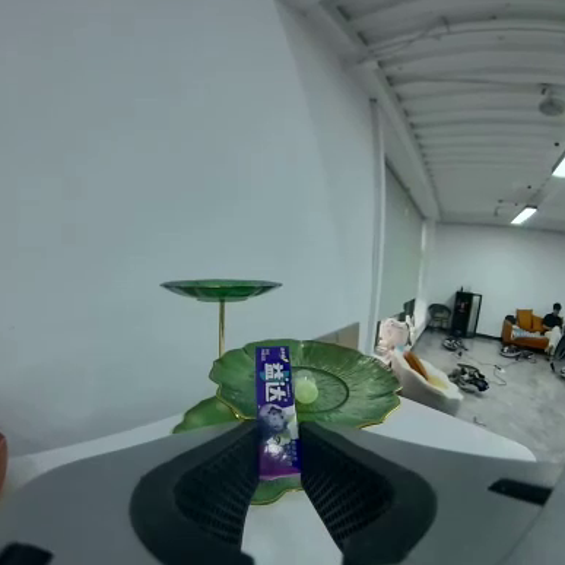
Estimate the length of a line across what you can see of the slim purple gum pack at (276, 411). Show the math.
True span ≈ 2.0 cm
Endpoints: (257, 413), (295, 411)
Span in pixels = √((295 - 257)² + (413 - 411)²) = 38 px
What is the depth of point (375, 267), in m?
1.502
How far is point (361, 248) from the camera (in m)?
1.300
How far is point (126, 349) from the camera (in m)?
0.442
